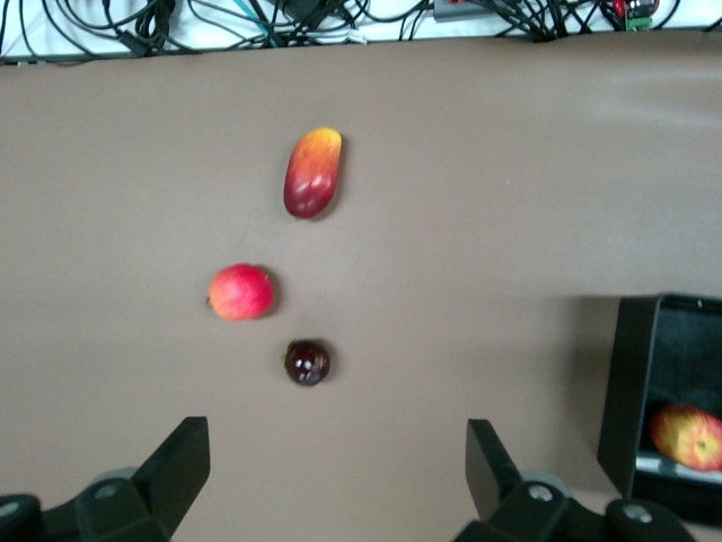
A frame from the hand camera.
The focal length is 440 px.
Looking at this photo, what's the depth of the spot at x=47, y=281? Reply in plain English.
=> The estimated depth of the spot at x=47, y=281 from the camera is 64.6 cm.
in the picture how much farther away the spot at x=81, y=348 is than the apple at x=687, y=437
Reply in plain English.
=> Along the optical axis, the spot at x=81, y=348 lies beyond the apple at x=687, y=437 by 15.7 cm.
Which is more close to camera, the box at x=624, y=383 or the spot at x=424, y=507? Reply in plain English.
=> The nearer to the camera, of the box at x=624, y=383 and the spot at x=424, y=507, is the box at x=624, y=383.
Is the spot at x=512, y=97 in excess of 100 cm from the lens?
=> no
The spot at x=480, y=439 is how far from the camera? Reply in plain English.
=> The z-distance from the camera to the spot at x=480, y=439 is 13.3 cm.
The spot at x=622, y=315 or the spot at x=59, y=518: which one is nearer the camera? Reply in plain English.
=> Comparing the spot at x=622, y=315 and the spot at x=59, y=518, the smaller distance from the camera belongs to the spot at x=59, y=518.
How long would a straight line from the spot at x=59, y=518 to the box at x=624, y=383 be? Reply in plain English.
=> Between the spot at x=59, y=518 and the box at x=624, y=383, the distance is 55.9 cm.
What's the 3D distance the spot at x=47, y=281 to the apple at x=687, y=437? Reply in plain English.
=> Measured point to point, the spot at x=47, y=281 and the apple at x=687, y=437 are 86.5 cm apart.
